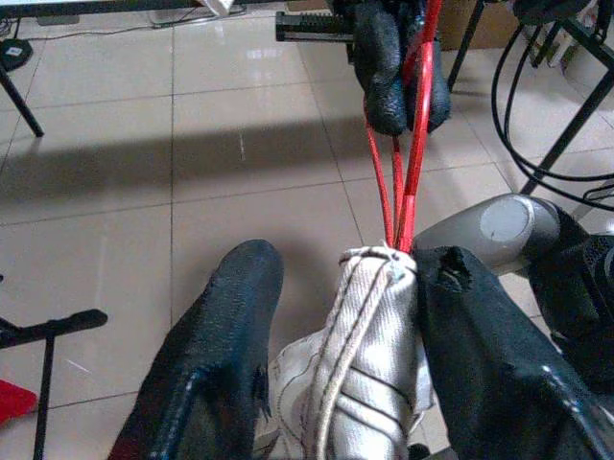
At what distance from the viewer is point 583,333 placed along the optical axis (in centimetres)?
31.4

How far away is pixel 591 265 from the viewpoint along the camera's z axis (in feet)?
1.040

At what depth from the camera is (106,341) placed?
3.093 feet

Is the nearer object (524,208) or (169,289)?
(524,208)

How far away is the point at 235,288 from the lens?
73mm

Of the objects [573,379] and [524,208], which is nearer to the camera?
[573,379]

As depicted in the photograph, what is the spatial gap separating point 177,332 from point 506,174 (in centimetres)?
141.3

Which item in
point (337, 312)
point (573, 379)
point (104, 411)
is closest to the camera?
point (573, 379)

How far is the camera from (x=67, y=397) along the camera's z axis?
2.904ft

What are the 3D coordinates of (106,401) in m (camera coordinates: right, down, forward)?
(-0.460, 0.386, 0.884)

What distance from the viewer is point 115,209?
3.699 ft

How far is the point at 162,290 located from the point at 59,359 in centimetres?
27.6

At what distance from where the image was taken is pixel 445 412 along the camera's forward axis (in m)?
0.075

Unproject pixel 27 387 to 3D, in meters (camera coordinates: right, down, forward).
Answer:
(-0.645, 0.357, 0.891)

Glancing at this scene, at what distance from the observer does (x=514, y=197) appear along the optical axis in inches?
15.48

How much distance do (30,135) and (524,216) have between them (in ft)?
4.801

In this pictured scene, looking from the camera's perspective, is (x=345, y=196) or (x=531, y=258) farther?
(x=345, y=196)

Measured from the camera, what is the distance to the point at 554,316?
34.1cm

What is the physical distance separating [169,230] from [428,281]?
1.096 meters

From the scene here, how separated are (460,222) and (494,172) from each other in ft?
3.246

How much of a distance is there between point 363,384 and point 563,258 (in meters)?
0.341

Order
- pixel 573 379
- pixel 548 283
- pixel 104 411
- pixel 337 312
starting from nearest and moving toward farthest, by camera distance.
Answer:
pixel 573 379 < pixel 337 312 < pixel 548 283 < pixel 104 411

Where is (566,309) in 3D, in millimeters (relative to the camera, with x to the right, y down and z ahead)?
(219, 66, 329)
